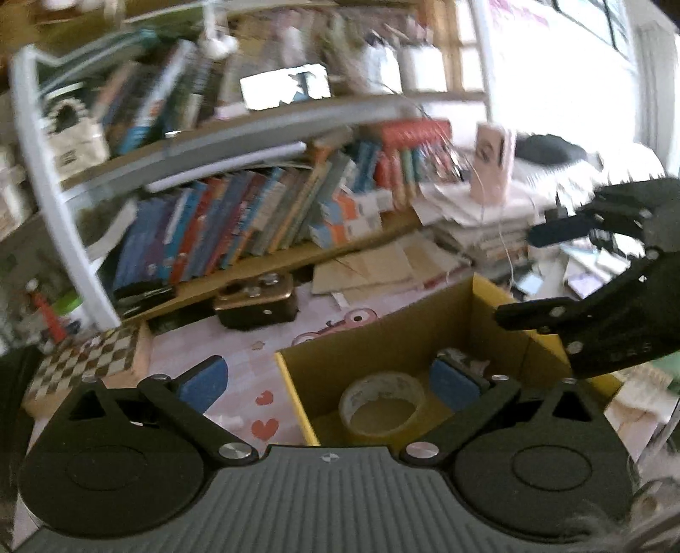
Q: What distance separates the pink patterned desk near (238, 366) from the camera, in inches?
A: about 17.5 in
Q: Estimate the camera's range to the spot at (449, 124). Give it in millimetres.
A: about 712 mm
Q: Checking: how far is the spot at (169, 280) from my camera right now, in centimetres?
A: about 59.4 cm
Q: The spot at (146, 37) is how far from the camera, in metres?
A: about 0.334 m
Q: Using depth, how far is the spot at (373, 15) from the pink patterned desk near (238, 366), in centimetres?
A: about 73.0 cm
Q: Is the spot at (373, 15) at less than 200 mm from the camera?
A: nope
